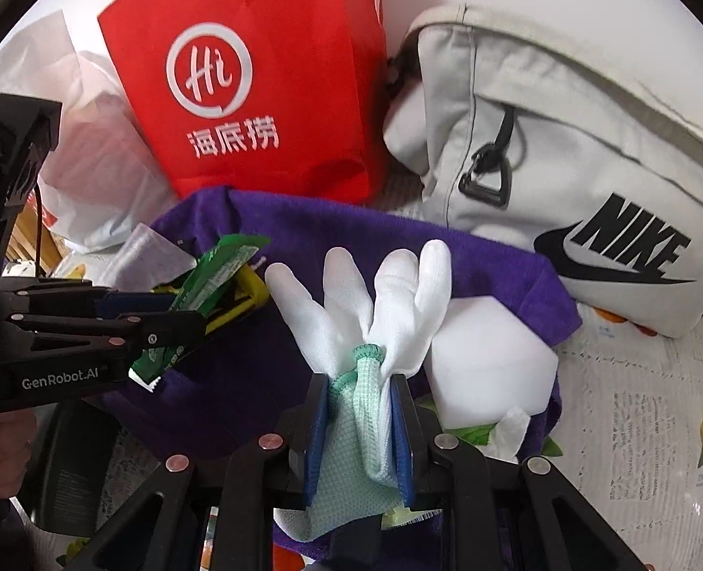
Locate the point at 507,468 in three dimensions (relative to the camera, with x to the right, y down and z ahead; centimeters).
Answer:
(4.2, 4.9, 6.4)

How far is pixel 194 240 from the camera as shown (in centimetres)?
26.3

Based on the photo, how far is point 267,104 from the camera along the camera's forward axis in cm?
19.5

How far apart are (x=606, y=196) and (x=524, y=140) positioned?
59 millimetres

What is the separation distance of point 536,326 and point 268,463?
15.6 centimetres

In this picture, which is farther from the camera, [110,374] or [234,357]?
[234,357]

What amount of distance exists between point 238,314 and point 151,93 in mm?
221

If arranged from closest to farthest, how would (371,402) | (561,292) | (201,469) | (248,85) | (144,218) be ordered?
(201,469) < (371,402) < (561,292) < (248,85) < (144,218)

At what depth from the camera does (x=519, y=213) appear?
165mm

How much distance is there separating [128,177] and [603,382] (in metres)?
0.47

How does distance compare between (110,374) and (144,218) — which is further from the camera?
(144,218)

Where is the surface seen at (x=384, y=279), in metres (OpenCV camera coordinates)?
(0.016, -0.003, 0.151)

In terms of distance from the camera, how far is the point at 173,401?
0.17m

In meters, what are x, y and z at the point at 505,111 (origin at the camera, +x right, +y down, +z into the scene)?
(0.088, -0.102, 0.141)

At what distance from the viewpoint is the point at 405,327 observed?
4.80 inches

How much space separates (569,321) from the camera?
0.15 meters

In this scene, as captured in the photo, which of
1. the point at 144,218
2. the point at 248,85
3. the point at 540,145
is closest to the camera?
the point at 540,145

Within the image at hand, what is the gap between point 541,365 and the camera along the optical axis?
105mm

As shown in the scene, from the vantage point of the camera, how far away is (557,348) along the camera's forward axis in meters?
0.17

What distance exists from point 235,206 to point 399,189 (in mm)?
157

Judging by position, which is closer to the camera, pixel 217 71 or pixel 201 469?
pixel 201 469

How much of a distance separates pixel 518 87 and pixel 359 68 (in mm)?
106

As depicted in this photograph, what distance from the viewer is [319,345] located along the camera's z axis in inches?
4.95
